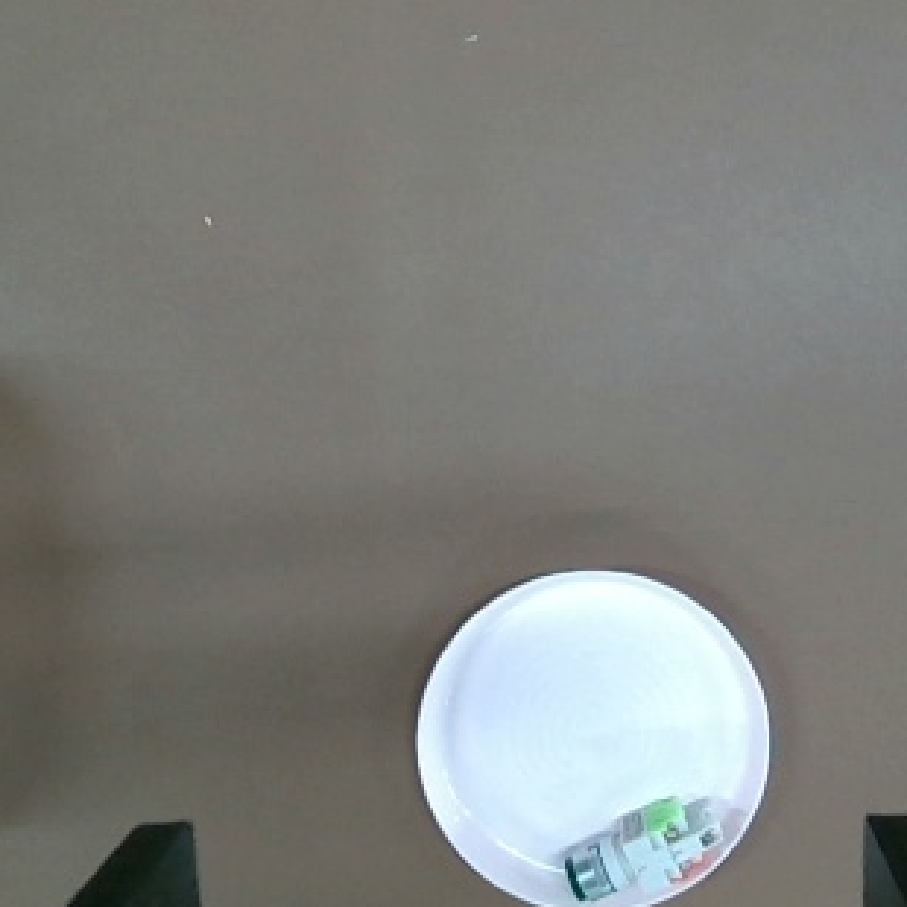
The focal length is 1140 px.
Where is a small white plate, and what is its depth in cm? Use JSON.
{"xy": [595, 694], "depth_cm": 60.4}
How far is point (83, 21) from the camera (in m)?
0.583
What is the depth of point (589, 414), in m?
0.596
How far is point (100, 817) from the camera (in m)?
0.610
